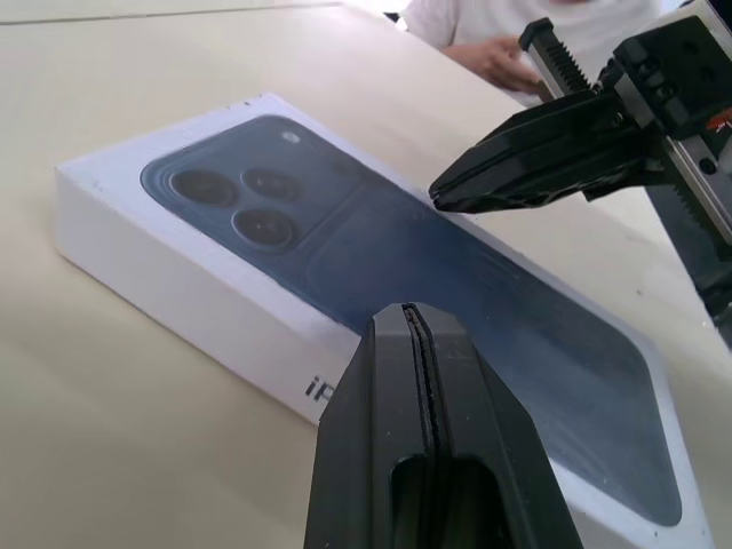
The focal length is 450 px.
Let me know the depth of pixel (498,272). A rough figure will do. 16 centimetres
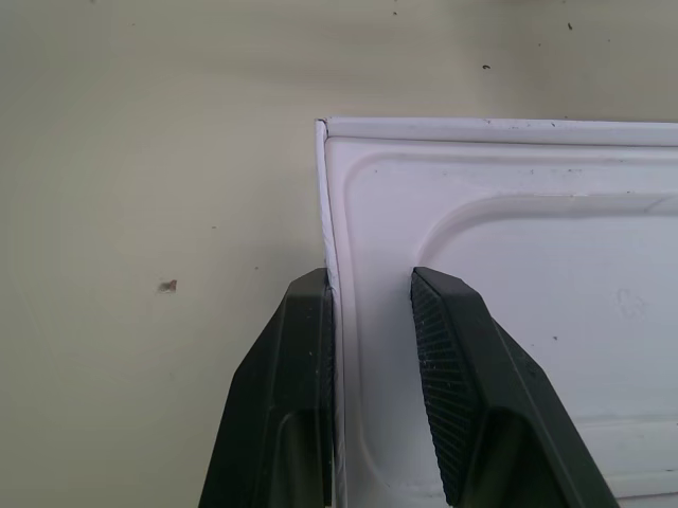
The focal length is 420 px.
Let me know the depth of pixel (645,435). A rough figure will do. 10 centimetres
